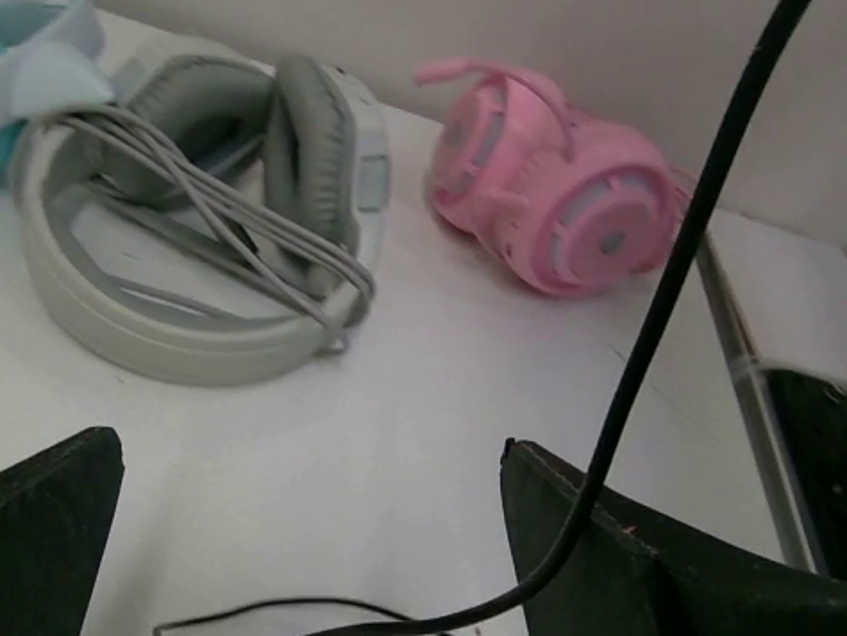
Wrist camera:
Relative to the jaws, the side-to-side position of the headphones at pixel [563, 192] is 12.7 centimetres right.
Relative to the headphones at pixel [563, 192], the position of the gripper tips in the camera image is lower.
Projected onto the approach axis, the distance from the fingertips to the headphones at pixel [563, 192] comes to 23.6 centimetres.
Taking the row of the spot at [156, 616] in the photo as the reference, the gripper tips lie above it.
